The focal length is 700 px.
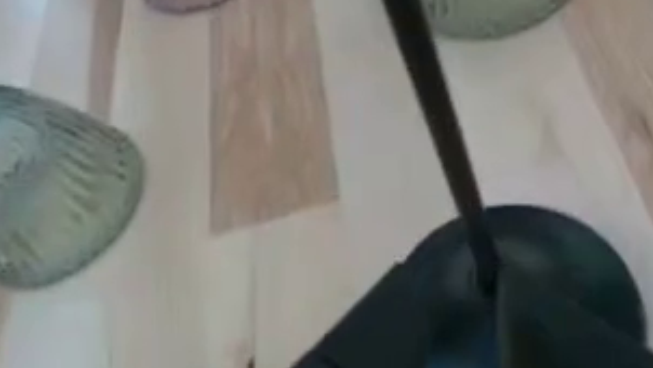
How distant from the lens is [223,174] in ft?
0.825

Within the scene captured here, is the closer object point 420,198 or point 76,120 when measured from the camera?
point 420,198

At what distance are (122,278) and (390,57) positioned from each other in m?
0.120

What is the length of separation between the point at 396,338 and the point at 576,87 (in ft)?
0.551

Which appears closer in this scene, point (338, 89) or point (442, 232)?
point (442, 232)

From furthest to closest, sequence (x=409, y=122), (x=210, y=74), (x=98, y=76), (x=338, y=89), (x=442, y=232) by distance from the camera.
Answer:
(x=98, y=76) > (x=210, y=74) > (x=338, y=89) > (x=409, y=122) > (x=442, y=232)

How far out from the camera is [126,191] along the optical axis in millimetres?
259

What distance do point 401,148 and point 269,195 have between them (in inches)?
1.85

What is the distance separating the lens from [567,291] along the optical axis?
172 millimetres

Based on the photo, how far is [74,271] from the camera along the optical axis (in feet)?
0.815

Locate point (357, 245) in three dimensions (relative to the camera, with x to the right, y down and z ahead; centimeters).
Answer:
(1.0, 1.9, 21.6)

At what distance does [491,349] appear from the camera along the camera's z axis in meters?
0.173

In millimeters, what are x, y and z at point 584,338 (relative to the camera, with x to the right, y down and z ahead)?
(28, 17, 75)

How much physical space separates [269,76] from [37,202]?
92 mm

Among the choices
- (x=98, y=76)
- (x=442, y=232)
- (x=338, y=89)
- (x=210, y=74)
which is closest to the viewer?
(x=442, y=232)

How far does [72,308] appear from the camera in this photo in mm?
240

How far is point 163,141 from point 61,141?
36 millimetres

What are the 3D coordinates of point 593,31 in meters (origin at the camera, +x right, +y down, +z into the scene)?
(0.091, -0.052, 0.231)

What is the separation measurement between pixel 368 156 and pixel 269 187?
0.116ft

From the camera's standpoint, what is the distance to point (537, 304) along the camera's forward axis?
8.5 centimetres

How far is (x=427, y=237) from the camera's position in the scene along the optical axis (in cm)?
20.6

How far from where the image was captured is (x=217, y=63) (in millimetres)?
286

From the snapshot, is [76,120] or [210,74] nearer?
[76,120]
